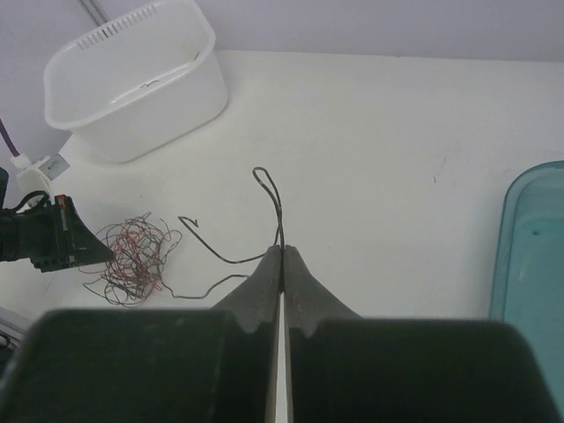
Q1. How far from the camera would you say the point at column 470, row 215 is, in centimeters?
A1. About 51.0 cm from the camera.

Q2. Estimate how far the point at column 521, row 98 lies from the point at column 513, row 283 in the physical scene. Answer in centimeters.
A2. It's about 34.6 cm.

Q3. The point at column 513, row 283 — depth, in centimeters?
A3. The depth is 44.5 cm.

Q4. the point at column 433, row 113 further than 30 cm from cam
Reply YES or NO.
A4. YES

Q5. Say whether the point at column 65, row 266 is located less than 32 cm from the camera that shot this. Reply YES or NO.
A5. NO

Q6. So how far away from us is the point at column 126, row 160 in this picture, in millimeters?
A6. Depth: 720 mm.

